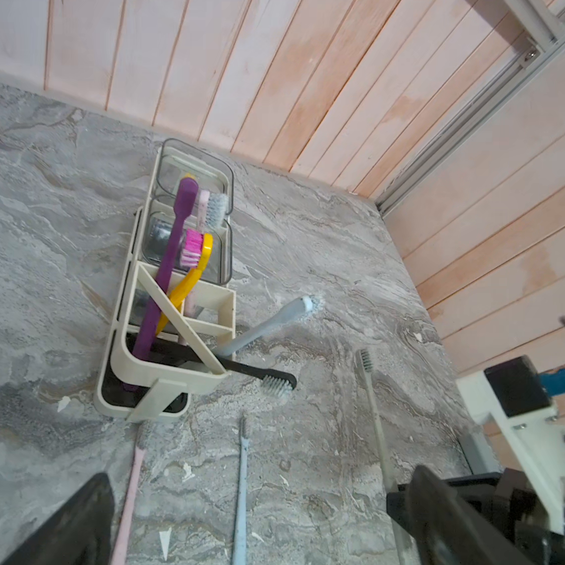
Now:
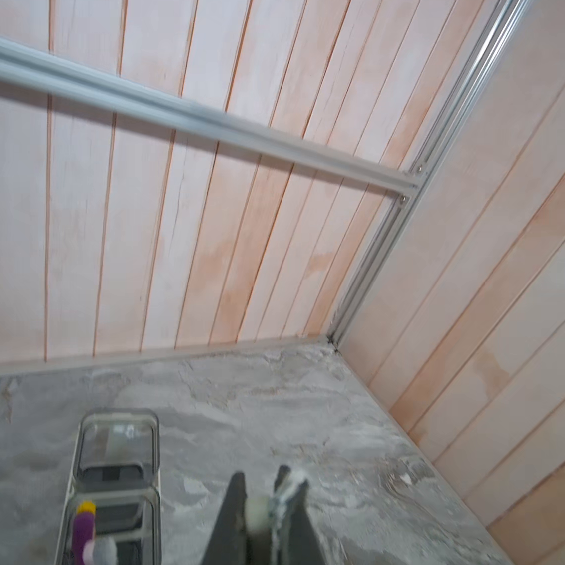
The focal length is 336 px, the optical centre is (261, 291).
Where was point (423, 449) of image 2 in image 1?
[436, 325]
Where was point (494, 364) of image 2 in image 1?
[546, 263]
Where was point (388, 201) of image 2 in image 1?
[511, 54]
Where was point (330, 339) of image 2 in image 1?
[377, 206]
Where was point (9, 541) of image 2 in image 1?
[77, 239]
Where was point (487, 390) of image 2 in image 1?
[525, 286]
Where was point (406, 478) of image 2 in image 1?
[418, 336]
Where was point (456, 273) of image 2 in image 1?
[550, 161]
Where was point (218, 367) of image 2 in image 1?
[272, 183]
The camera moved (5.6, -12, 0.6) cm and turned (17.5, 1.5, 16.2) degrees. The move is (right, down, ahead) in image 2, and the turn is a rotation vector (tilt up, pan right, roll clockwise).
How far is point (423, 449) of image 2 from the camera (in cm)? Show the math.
Match in image 1: (436, 325)
Lens distortion: small, but non-square pixels can throw off triangulation
Depth by eye ≈ 67.9 cm
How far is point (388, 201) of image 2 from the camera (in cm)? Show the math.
Match in image 1: (511, 54)
Lens distortion: small, but non-square pixels can throw off triangulation
Depth by eye ≈ 69.3 cm
